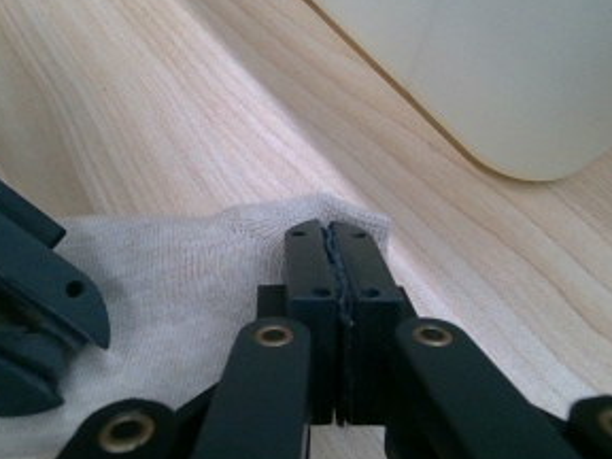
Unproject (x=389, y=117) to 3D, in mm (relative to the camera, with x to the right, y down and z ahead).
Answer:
(29, -39, 162)

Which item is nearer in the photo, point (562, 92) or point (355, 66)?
point (562, 92)

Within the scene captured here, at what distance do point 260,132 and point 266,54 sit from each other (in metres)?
0.038

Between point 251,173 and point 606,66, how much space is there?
95 millimetres

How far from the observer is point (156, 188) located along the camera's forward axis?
0.136 m

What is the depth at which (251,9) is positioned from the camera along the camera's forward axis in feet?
0.594

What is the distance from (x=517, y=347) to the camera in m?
0.127

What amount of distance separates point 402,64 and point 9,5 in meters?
0.146

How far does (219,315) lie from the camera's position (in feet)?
0.302

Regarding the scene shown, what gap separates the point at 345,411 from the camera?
0.077 m

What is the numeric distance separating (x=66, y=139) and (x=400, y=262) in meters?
0.108

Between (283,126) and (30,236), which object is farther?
(283,126)

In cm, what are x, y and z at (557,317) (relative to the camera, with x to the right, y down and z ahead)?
(7.1, 2.5, 13.3)

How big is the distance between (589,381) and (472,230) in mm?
50

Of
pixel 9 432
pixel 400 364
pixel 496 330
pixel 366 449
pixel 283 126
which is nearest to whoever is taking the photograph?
pixel 400 364

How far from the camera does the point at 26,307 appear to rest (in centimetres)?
8.0

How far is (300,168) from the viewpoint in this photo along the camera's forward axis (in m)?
0.146

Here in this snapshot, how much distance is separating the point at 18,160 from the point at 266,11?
10.7 centimetres

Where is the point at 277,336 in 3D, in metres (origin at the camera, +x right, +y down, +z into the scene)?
(-0.004, 0.016, 0.068)

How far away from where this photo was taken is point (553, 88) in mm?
120

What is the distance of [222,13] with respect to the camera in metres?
0.177

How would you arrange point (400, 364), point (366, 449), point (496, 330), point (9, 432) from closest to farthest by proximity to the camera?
point (400, 364)
point (9, 432)
point (366, 449)
point (496, 330)

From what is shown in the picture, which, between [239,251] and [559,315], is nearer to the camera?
[239,251]
